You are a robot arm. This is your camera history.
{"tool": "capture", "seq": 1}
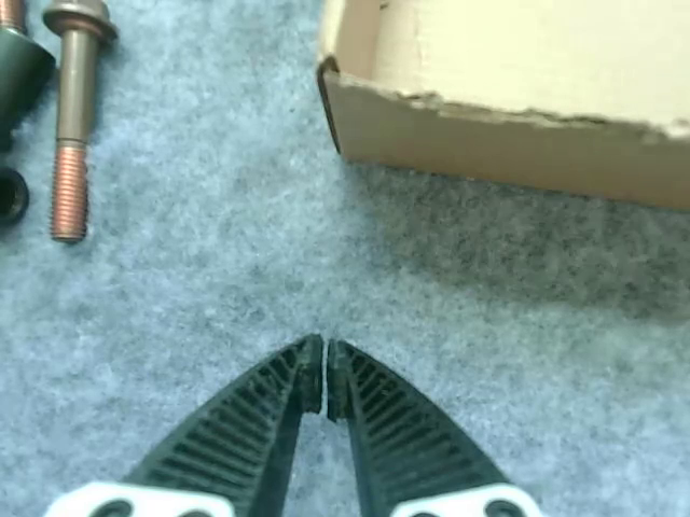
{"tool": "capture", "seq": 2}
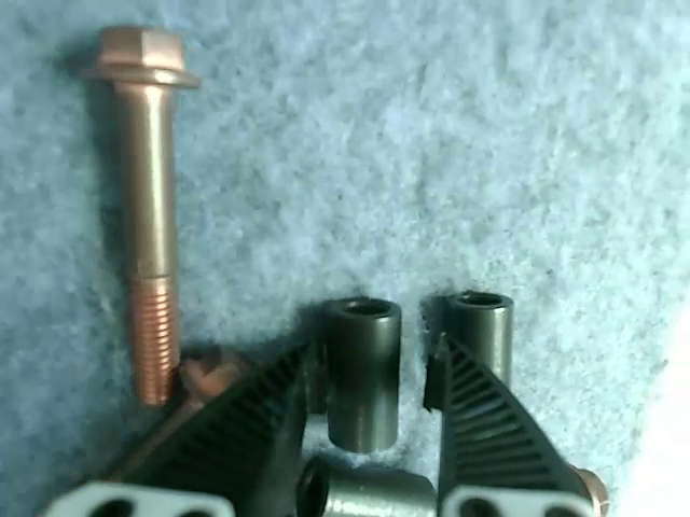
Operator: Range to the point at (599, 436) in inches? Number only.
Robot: 6.8
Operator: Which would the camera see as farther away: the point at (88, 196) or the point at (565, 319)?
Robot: point at (565, 319)
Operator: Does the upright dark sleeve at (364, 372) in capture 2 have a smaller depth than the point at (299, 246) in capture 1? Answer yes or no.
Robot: yes
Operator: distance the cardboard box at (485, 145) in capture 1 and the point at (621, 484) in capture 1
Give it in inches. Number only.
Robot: 3.8
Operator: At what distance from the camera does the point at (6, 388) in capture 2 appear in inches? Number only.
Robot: 3.9
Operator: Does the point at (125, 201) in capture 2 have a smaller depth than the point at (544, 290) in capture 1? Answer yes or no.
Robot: yes
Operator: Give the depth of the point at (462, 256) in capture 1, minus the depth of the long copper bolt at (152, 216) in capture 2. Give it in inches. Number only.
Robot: 1.8
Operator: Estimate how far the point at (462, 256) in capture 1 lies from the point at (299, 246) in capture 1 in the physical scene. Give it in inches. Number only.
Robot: 1.9
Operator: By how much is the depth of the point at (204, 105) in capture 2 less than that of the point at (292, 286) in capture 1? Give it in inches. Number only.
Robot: 1.6
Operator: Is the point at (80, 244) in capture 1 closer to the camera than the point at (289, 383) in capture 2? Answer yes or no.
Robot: no
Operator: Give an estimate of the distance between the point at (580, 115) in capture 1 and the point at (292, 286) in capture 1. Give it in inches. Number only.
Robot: 3.4
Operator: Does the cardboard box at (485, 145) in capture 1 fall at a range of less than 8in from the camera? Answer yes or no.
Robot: yes
